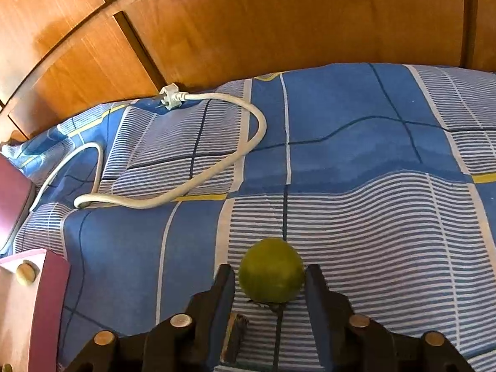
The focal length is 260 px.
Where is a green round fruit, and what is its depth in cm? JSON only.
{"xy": [270, 268], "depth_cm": 11.8}
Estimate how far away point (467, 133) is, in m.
0.154
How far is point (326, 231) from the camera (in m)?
0.145
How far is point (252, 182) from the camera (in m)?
0.181
